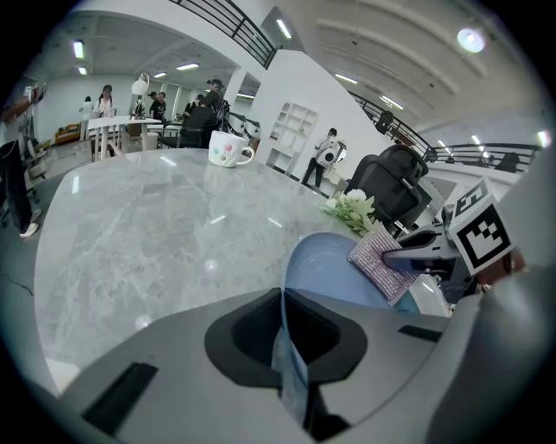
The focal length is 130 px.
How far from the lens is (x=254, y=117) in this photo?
3.046 metres

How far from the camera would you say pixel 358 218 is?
363 mm

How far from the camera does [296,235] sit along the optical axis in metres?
0.227

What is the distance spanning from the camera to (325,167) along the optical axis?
113.37 inches

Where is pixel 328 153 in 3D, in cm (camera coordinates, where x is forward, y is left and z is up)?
(268.0, -109.2, 163.7)

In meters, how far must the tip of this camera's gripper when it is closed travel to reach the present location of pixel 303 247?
0.061

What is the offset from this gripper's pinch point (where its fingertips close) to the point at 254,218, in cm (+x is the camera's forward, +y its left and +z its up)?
(10.4, 5.1, 6.4)

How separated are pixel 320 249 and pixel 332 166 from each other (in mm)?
3408

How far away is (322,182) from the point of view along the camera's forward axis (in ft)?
10.364

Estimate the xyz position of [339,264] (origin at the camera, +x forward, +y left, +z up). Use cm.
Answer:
(18.9, -9.0, -6.0)

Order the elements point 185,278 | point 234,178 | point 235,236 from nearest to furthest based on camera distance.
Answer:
point 185,278, point 235,236, point 234,178

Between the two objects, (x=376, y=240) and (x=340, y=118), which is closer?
(x=376, y=240)

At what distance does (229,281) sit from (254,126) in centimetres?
399.7

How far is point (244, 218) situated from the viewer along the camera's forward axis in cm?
20.3

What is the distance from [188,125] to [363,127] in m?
3.665

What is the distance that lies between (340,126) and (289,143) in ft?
4.521

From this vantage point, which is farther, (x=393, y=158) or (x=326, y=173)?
(x=326, y=173)

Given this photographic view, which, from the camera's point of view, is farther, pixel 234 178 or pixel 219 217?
pixel 234 178

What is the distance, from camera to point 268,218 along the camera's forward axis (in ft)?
0.760

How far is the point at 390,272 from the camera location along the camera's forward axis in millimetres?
175

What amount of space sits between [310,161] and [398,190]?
2662 mm

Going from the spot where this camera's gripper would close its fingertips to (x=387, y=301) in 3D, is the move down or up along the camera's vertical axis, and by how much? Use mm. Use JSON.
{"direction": "down", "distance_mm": 71}

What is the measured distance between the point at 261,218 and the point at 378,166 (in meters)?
0.677

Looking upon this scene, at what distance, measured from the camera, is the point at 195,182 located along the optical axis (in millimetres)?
227

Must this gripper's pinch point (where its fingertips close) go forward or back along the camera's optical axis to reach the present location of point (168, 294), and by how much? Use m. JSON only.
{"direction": "back", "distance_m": 0.028}

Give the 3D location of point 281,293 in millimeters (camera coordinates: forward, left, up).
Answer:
(105, -1, -59)

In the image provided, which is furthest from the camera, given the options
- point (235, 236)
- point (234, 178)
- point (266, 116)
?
point (266, 116)
